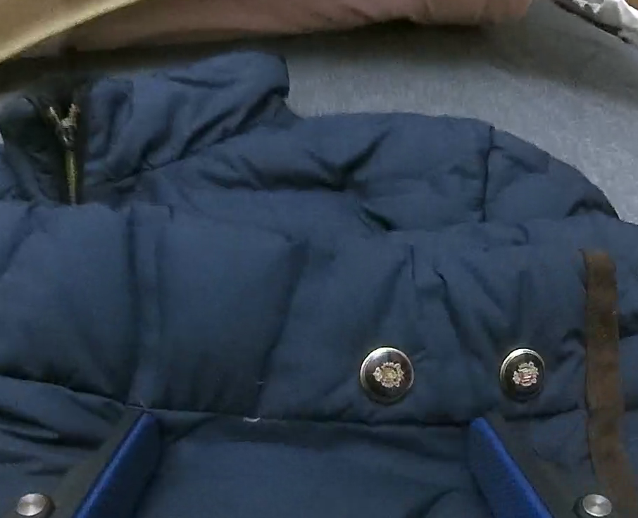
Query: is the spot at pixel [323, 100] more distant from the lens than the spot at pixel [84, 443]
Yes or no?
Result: Yes
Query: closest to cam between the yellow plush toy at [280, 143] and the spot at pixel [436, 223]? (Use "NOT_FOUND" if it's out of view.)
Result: NOT_FOUND
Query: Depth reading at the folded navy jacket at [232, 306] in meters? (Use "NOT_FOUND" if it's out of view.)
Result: Around 0.120 m
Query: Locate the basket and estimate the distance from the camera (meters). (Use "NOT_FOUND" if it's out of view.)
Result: NOT_FOUND
